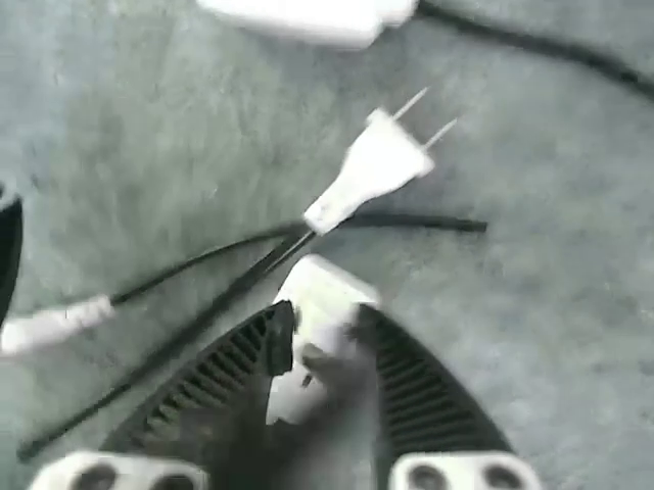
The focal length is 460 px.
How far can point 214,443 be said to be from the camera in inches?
3.18

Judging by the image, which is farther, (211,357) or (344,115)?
(344,115)

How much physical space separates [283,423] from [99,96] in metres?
0.123

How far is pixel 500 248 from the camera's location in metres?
0.147

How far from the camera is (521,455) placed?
15.9cm

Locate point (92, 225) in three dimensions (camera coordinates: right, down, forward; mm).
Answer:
(-82, -7, 156)

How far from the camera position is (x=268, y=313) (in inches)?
4.77

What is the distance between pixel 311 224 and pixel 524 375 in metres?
0.087

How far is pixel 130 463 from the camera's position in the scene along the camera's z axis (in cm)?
7.2

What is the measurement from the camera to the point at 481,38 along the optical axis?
5.38 inches

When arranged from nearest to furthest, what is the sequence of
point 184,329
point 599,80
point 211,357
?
point 211,357, point 599,80, point 184,329

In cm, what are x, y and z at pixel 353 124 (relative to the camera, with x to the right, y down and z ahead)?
(0.5, -3.8, 14.3)

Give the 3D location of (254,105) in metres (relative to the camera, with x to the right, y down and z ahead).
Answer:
(-0.026, -0.044, 0.145)

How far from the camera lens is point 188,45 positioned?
143 mm

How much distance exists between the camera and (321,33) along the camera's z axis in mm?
134

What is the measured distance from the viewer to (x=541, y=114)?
0.139 m

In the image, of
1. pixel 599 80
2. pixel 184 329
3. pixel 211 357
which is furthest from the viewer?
pixel 184 329

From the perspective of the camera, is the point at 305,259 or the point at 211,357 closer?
the point at 211,357

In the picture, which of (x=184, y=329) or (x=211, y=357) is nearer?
(x=211, y=357)

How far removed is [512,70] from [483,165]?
0.029m

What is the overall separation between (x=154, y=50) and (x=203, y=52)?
16mm

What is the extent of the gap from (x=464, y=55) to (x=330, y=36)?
4.0cm

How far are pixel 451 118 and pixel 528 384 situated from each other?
0.298 ft
